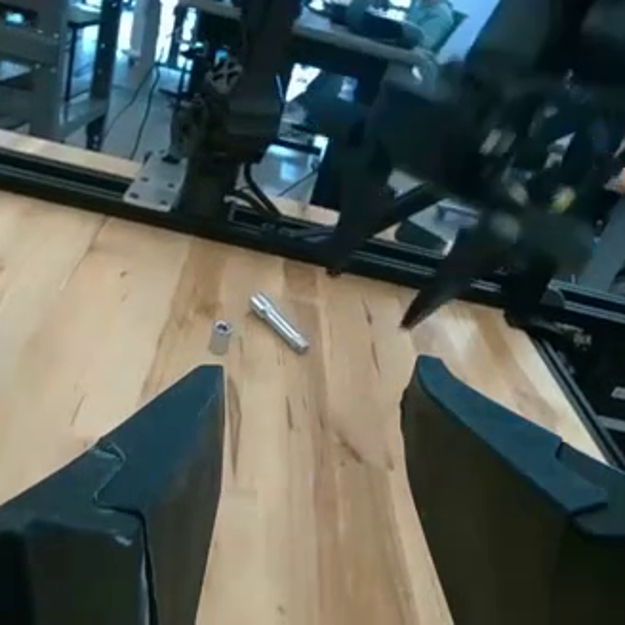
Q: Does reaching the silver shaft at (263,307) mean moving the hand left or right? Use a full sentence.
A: Relative to my fingers, the silver shaft at (263,307) is on my left.
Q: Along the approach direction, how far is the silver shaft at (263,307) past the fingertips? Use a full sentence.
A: Projected onto the approach axis, the distance from the fingertips to the silver shaft at (263,307) comes to 40.8 centimeters.
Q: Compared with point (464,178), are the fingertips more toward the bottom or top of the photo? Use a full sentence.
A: The fingertips are closer to the bottom edge than point (464,178).
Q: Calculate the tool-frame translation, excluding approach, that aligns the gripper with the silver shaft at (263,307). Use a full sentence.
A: Move the gripper 1.0 centimeters to the left and 14.6 centimeters down.
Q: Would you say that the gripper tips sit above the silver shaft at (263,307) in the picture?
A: No.
